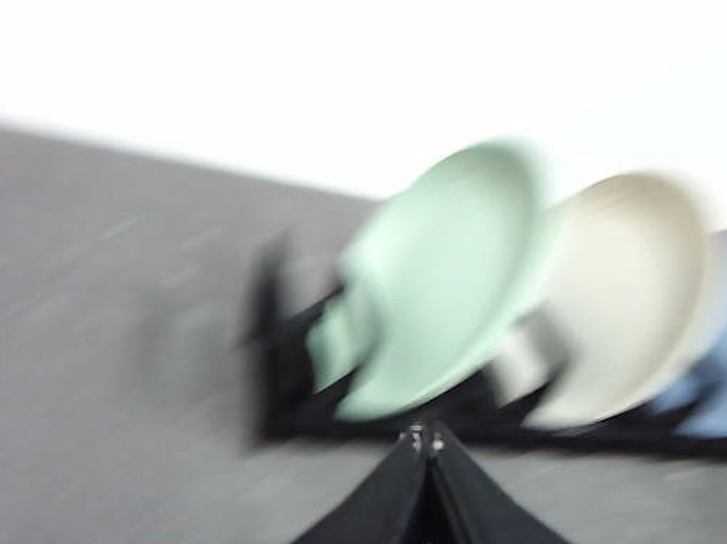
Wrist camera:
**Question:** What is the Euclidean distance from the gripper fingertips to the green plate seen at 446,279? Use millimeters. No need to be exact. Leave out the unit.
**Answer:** 299

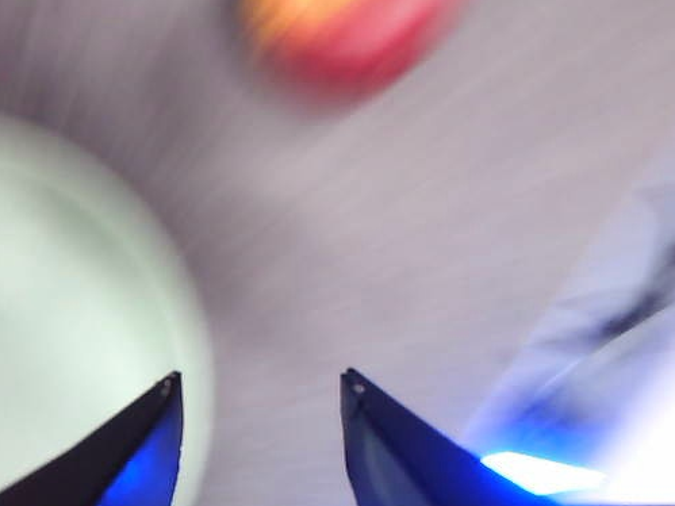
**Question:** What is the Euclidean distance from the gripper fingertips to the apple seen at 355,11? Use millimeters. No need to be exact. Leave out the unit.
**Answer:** 147

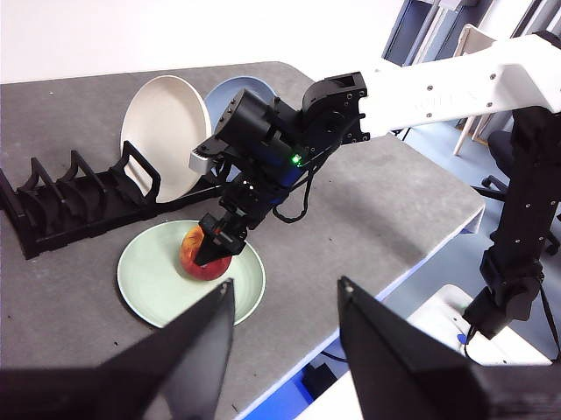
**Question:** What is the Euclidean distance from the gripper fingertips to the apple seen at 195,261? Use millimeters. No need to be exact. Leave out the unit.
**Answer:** 407

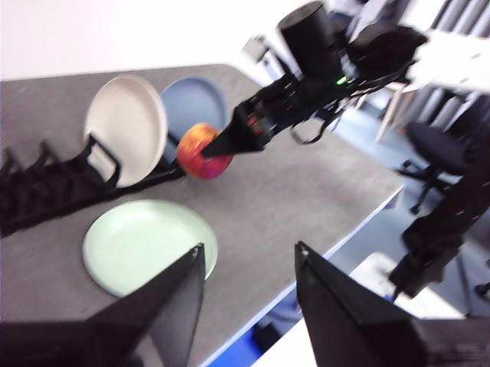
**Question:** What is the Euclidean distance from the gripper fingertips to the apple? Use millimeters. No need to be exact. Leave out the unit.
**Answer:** 411

